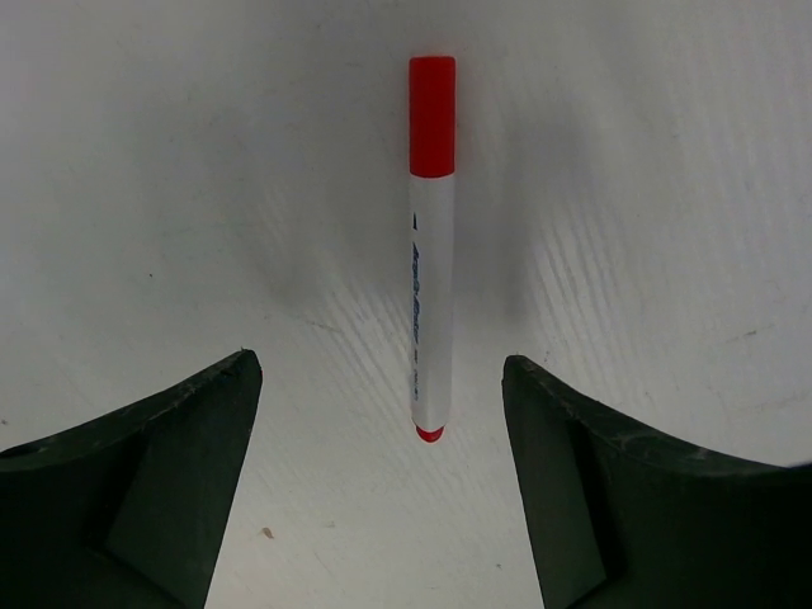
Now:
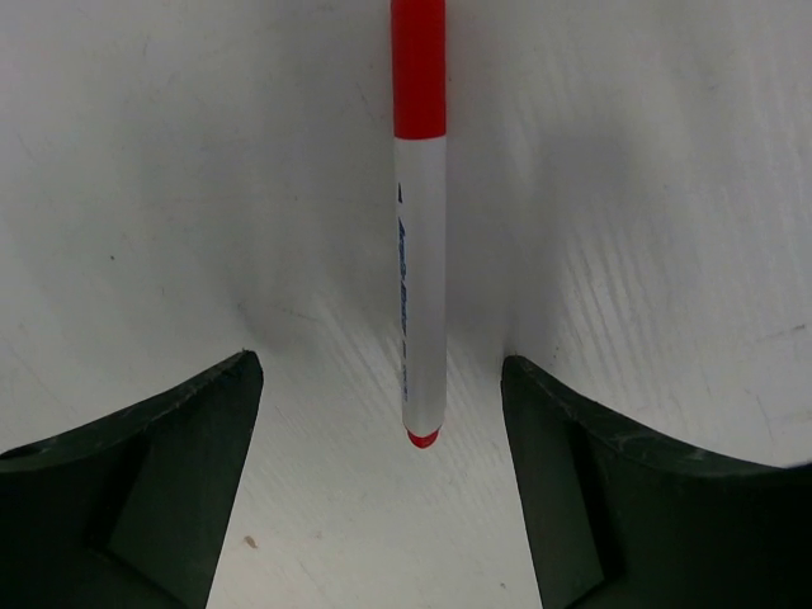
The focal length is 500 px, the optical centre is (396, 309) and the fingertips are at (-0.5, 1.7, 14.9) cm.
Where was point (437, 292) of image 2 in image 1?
[445, 305]
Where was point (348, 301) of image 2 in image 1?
[365, 313]
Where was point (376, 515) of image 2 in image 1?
[385, 505]
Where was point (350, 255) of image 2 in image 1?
[368, 274]
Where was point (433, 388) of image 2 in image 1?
[440, 389]
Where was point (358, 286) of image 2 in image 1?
[374, 300]
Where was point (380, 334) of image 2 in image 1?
[392, 341]
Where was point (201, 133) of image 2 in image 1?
[236, 167]
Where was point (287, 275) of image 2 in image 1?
[310, 291]
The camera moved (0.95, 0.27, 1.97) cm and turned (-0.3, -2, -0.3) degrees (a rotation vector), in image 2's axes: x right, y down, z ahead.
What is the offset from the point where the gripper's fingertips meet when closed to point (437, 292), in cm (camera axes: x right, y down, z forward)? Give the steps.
Match in image 1: (445, 305)
Lens distortion: small
Without the rotation = (445, 305) rotated by (0.3, 2, 0.3) degrees = (463, 303)
Disparity in x = 463 - 437 = 26 px
Pixels from centre = 463 - 396 = 67 px
Depth = (focal length × move right - pixels from centre × move ahead) / disparity = (500 × 0.95 - 67 × 1.97) / 26 = (475 - 131.99) / 26 = 343.01 / 26 = 13.2 cm
Right of the camera = (x - centre x) × depth / focal length = (437 - 396) × 13.2 / 500 = 1.1 cm
Down from the camera = (y - centre y) × depth / focal length = (292 - 309) × 13.2 / 500 = -0.4 cm
Offset = (right, down, depth) - fingertips = (1.1, -0.4, 13.2) - (-0.5, 1.7, 14.9) = (1.6, -2.1, -1.7) cm
Would closing now pinch that exact spot? no
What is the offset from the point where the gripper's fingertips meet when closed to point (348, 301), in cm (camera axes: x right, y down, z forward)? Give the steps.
Match in image 1: (365, 313)
Lens distortion: small
Without the rotation = (365, 313) rotated by (0.3, 2, 0.3) degrees = (382, 310)
Disparity in x = 382 - 348 = 34 px
Pixels from centre = 382 - 396 = -14 px
Depth = (focal length × move right - pixels from centre × move ahead) / disparity = (500 × 0.95 - (-14) × 1.97) / 34 = (475 - (-27.58)) / 34 = 502.58 / 34 = 14.8 cm
Right of the camera = (x - centre x) × depth / focal length = (348 - 396) × 14.8 / 500 = -1.4 cm
Down from the camera = (y - centre y) × depth / focal length = (301 - 309) × 14.8 / 500 = -0.2 cm
Offset = (right, down, depth) - fingertips = (-1.4, -0.2, 14.8) - (-0.5, 1.7, 14.9) = (-0.9, -1.9, -0.1) cm
Would closing now pinch that exact spot? maybe
